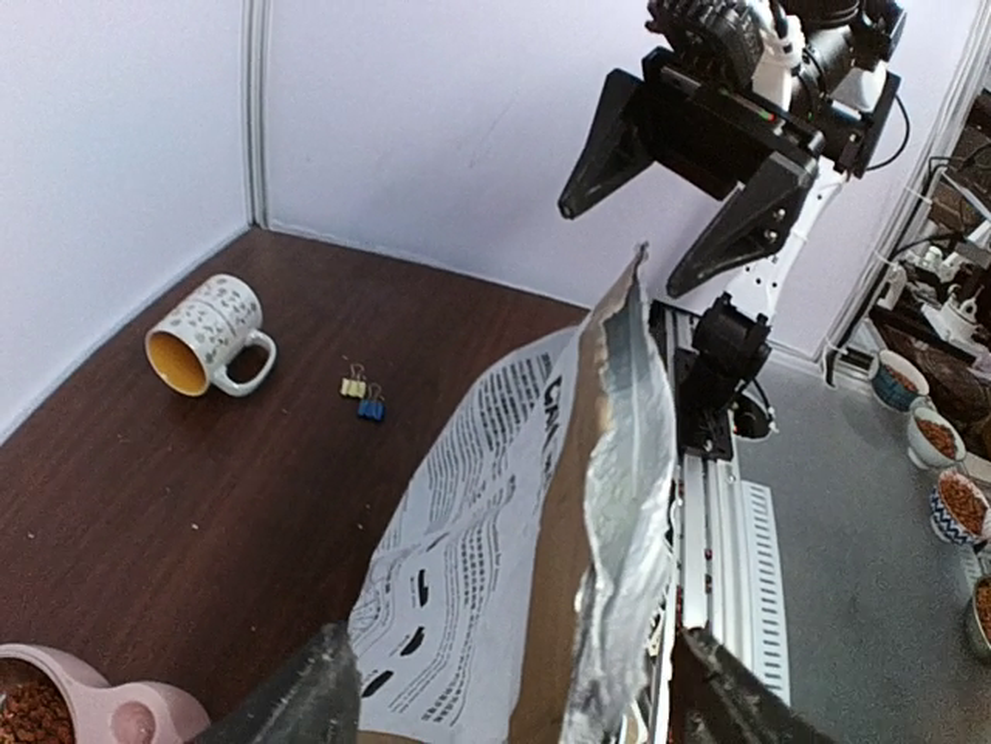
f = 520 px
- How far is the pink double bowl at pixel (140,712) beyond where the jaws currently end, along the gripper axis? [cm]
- around 6.0 cm
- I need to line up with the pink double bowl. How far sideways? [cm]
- left 23.9 cm
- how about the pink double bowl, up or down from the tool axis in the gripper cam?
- down
